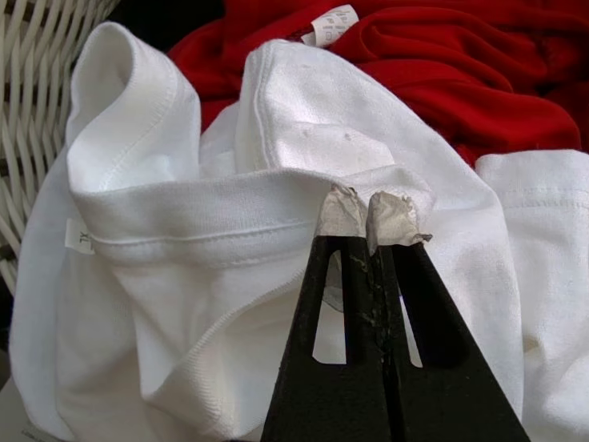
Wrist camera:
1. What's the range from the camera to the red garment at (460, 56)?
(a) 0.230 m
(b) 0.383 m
a
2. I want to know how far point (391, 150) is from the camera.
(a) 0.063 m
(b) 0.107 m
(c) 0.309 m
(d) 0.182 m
d
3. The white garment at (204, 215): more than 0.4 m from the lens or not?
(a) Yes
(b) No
b
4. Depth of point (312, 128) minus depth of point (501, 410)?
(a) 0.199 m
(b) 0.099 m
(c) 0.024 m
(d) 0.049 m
b
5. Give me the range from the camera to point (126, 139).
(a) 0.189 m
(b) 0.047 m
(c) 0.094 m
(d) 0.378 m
a
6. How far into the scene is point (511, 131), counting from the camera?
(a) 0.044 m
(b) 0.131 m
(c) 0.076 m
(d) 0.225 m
d
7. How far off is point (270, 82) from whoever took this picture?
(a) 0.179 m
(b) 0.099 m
a
